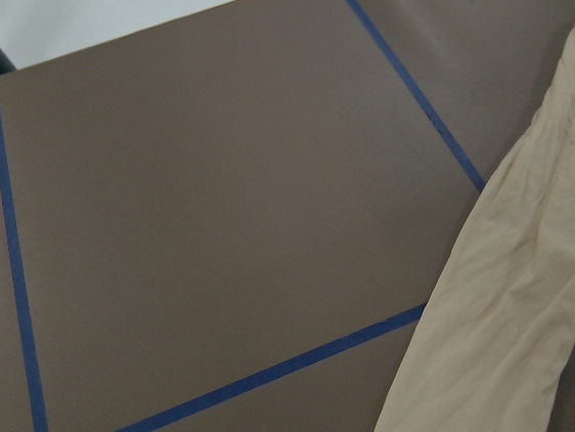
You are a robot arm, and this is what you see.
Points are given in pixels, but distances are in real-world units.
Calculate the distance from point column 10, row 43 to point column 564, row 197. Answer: 726 mm.
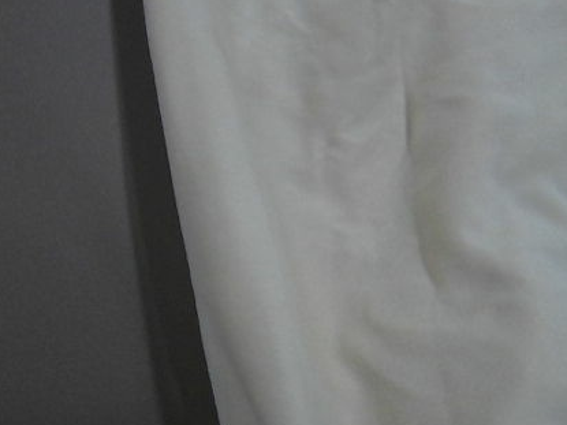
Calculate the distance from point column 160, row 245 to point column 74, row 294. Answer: 26 mm.
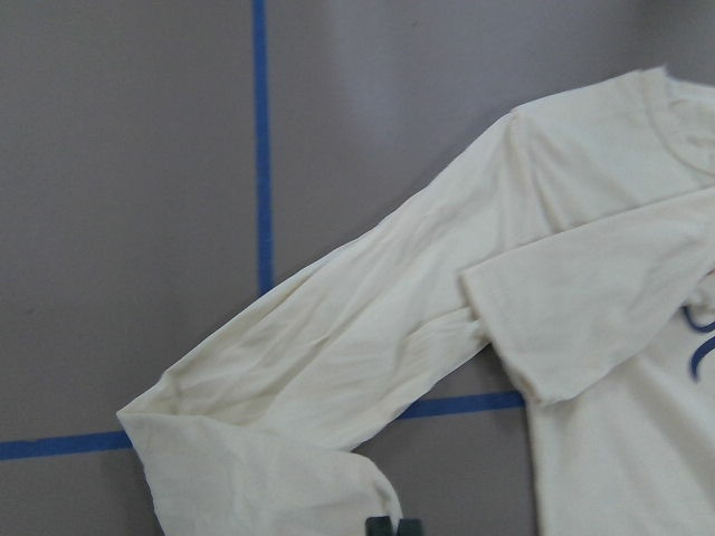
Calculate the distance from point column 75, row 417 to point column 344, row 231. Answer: 209 mm.
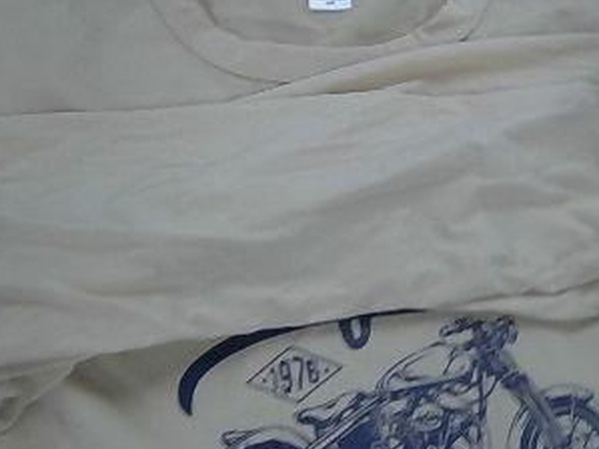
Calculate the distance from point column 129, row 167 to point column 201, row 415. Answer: 109 mm.
